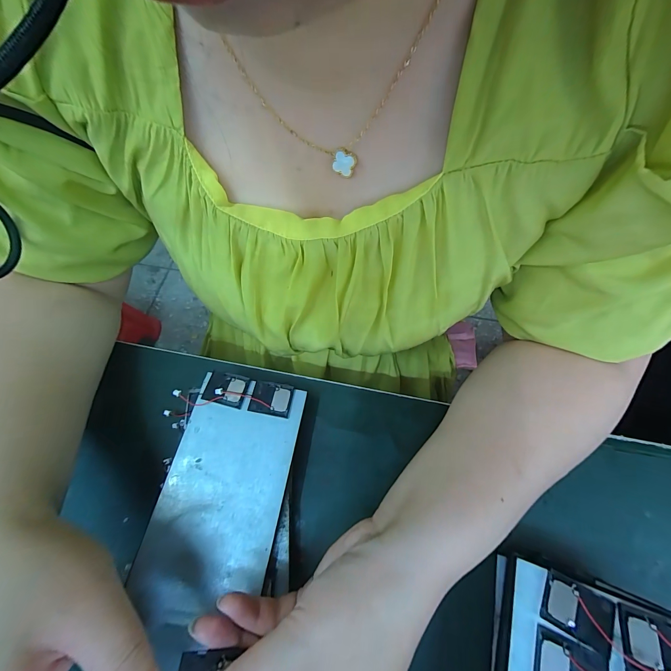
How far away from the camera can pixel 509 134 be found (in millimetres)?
131

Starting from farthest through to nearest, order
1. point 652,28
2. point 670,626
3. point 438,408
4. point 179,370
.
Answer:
1. point 179,370
2. point 438,408
3. point 670,626
4. point 652,28

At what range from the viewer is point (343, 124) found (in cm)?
15.5

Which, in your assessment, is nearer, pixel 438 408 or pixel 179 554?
pixel 179 554

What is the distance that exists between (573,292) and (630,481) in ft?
0.535

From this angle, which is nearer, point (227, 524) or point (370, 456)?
point (227, 524)

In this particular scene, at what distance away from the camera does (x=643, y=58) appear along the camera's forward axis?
0.106 m

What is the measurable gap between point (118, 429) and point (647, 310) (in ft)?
1.191

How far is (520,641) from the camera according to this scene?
0.160 meters

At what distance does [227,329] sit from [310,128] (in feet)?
0.905

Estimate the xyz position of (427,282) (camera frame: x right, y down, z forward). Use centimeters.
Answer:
(5.6, -3.2, 18.4)

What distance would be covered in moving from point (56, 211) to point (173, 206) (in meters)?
0.079

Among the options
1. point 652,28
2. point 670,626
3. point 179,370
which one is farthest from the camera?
point 179,370

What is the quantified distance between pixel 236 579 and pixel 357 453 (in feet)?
0.363

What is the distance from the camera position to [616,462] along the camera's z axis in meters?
0.236

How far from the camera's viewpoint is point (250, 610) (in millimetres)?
155

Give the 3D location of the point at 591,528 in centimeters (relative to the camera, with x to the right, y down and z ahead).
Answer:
(18.5, 14.0, 22.0)

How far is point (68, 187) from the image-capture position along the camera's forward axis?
0.596ft

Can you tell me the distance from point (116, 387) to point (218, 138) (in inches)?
8.22

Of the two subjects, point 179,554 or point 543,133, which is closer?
point 543,133

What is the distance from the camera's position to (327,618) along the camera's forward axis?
0.129 meters

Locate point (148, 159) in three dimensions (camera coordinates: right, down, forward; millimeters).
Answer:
(-107, -101, 174)

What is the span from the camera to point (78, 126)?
16.0cm
